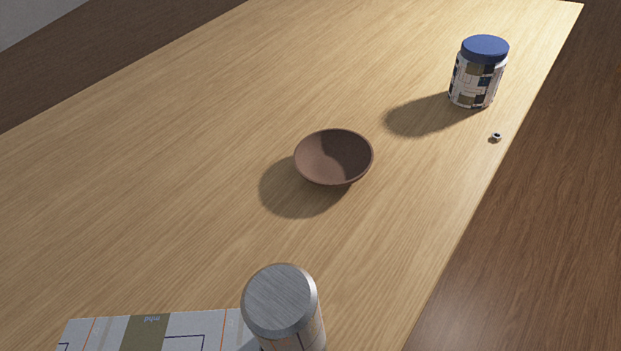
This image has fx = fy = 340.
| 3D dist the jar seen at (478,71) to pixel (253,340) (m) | 0.458 |
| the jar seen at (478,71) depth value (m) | 0.489 |
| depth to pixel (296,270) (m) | 0.239 |
